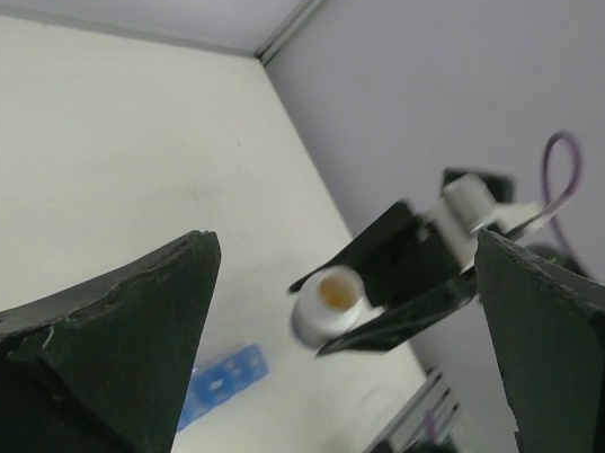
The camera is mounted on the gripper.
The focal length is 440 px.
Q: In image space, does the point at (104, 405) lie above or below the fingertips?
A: below
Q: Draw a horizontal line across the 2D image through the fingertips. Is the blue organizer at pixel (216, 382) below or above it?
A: below
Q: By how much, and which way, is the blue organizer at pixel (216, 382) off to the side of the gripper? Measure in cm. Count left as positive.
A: 14.1
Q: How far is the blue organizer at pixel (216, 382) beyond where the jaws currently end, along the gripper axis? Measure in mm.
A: 60
